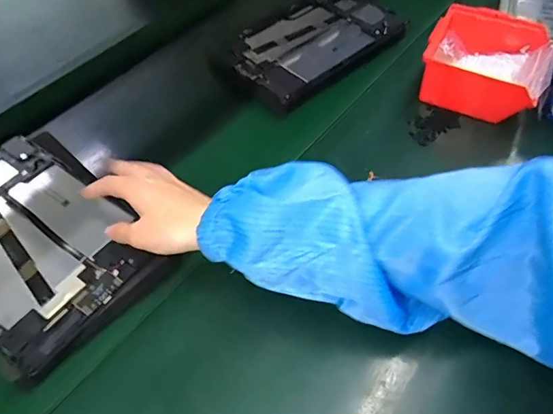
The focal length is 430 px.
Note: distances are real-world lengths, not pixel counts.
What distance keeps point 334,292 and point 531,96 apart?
0.320 metres

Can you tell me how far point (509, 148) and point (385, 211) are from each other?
26.9 cm

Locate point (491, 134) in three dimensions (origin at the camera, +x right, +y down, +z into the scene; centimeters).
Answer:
(25.2, -8.5, 48.2)

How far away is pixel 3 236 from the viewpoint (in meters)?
0.443

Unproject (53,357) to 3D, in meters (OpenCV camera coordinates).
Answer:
(-0.176, 0.121, 0.372)

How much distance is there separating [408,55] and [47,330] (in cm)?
58.4

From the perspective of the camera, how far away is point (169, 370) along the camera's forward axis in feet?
1.239

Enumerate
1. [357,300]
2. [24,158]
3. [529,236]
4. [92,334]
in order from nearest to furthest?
[529,236] < [357,300] < [92,334] < [24,158]

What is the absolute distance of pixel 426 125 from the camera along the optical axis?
19.54 inches

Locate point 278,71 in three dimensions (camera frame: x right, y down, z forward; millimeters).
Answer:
(3, -171, 549)

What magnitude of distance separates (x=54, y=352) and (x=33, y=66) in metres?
1.086

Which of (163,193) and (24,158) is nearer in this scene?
(163,193)

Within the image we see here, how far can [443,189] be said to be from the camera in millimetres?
292

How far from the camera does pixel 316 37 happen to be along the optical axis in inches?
23.34

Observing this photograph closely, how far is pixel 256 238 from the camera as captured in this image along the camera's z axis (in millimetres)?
316

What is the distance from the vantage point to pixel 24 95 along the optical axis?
125.8 cm

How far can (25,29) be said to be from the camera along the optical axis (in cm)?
116.8

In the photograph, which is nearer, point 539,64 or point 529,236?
point 529,236

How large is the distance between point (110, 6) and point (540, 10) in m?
1.047

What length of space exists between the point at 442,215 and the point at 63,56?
4.098 ft

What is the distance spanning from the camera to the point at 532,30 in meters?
0.477

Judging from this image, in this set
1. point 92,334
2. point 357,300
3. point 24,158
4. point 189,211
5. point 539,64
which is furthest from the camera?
point 24,158

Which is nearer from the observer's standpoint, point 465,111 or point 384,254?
point 384,254
